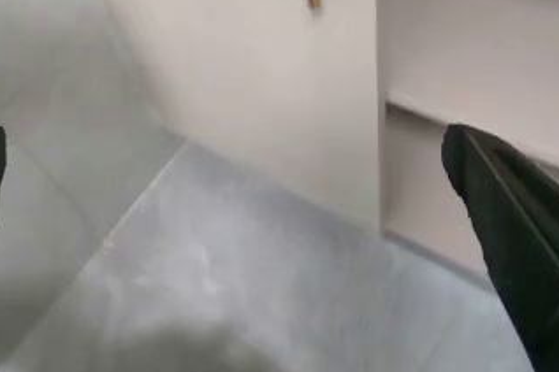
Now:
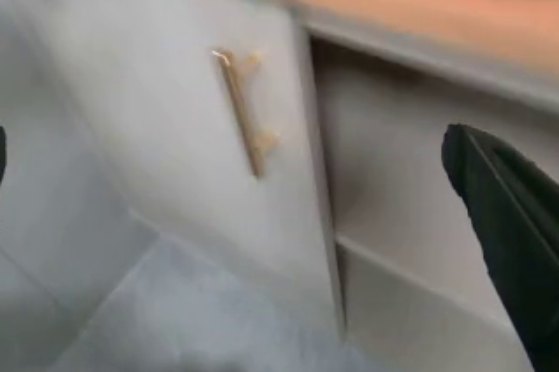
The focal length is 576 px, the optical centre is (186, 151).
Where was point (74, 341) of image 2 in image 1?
[99, 249]
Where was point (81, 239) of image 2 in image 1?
[107, 140]
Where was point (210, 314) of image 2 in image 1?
[238, 218]
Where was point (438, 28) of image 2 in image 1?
out of view
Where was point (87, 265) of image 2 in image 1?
[113, 168]
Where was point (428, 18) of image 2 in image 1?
out of view
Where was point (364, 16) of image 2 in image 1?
out of view
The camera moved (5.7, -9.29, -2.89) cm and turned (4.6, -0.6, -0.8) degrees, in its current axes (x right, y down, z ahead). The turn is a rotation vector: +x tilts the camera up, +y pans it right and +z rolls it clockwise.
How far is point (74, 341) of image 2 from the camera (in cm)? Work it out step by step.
In image 1: (99, 249)
Lens distortion: small
With the camera's turn undone = (99, 249) rotated by (-4.6, 0.6, 0.8) degrees = (102, 296)
Disparity in y = 296 - 341 = -45 px
Pixels from centre = 296 - 151 = 145 px
Depth = (focal length * move down - pixels from centre * move ahead) / disparity = (576 * (-9.29) - 145 * (-2.89)) / (-45) = (-5351.04 - (-419.05)) / (-45) = -4931.99 / (-45) = 109.6 cm
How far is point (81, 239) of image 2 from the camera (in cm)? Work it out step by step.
In image 1: (107, 140)
Lens distortion: small
With the camera's turn undone = (107, 140) rotated by (-4.6, 0.6, 0.8) degrees = (113, 185)
Disparity in y = 185 - 239 = -54 px
Pixels from centre = 185 - 151 = 34 px
Depth = (focal length * move down - pixels from centre * move ahead) / disparity = (576 * (-9.29) - 34 * (-2.89)) / (-54) = (-5351.04 - (-98.26)) / (-54) = -5252.78 / (-54) = 97.3 cm
